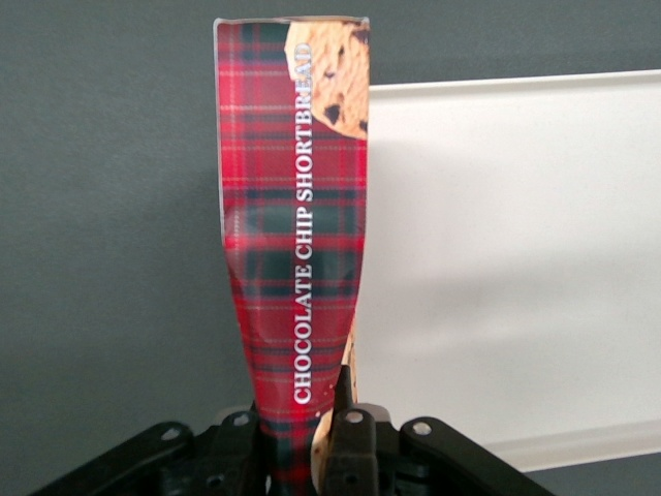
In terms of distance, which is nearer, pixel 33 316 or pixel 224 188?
pixel 224 188

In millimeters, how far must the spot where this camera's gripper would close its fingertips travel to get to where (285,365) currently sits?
56

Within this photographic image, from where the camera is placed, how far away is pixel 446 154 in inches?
10.43

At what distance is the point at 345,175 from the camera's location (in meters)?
0.105

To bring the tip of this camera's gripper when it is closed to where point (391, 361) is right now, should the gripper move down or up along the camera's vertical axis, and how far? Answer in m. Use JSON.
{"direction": "down", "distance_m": 0.021}

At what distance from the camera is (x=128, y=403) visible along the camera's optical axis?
10.30 inches

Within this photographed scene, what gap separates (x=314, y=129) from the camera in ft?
0.334

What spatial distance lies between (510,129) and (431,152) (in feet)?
0.189

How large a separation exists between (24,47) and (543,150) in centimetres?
33.1

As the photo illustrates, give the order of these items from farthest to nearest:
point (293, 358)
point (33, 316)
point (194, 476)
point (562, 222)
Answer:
point (562, 222), point (33, 316), point (293, 358), point (194, 476)

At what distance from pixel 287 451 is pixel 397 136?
0.205 meters

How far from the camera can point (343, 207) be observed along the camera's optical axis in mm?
106

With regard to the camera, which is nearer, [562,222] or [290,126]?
[290,126]

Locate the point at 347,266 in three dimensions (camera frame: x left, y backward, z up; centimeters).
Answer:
(-0.4, -10.8, -0.3)

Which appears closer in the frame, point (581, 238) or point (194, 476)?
point (194, 476)

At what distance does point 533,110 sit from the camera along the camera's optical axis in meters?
0.270

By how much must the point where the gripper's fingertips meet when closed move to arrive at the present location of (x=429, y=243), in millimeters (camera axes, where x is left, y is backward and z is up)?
(-76, -106, 59)

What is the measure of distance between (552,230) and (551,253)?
0.016 meters

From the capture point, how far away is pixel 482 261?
0.901 feet

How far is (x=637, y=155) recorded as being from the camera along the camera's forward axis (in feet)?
0.918

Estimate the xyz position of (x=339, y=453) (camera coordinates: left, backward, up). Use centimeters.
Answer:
(-0.1, -9.4, -4.7)

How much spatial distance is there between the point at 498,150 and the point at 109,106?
0.249 metres

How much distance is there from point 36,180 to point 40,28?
0.289ft

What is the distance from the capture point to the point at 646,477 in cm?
30.4

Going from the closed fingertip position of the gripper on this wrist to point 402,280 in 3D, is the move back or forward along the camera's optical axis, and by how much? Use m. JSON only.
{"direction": "forward", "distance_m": 0.106}

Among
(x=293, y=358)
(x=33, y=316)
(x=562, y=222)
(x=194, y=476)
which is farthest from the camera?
(x=562, y=222)

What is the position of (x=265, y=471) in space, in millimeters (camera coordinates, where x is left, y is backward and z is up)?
(20, -116, -64)
